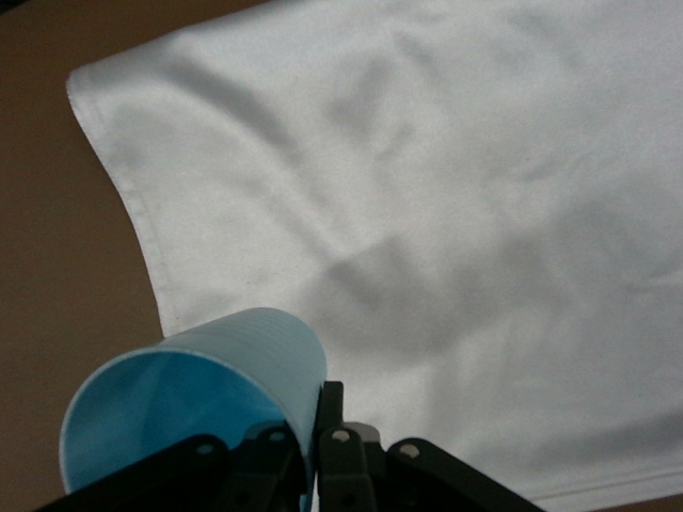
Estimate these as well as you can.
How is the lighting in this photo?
The lighting is dim and uneven, with soft shadows across the fabric.
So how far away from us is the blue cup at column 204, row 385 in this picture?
181 mm.
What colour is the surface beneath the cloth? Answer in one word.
Brown
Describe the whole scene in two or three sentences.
A black gripper holds the wall of a light blue plastic cup, with one finger inside it and one outside. Behind it, a slightly wrinkled, pale cloth is spread over a brown surface.
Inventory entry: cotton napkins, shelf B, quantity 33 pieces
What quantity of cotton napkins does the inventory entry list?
33 pieces
